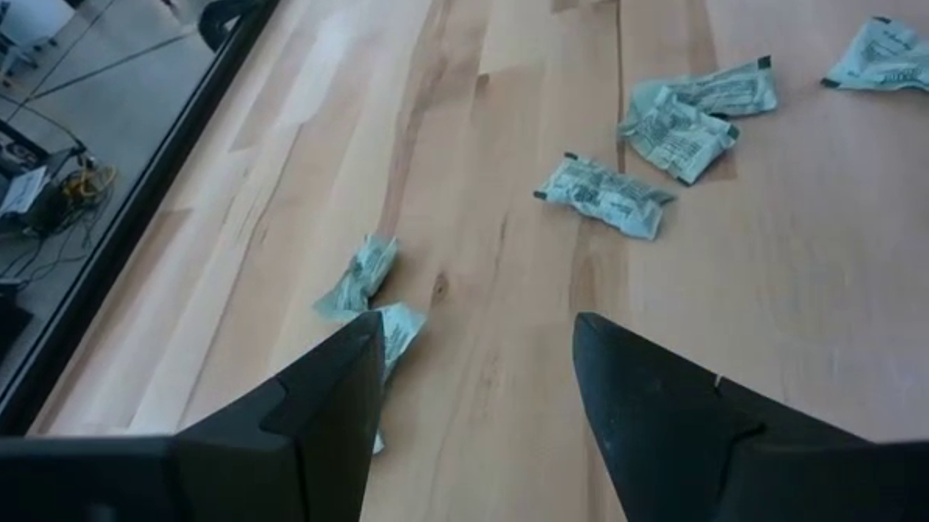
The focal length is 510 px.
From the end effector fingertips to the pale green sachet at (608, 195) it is 13.1 cm.
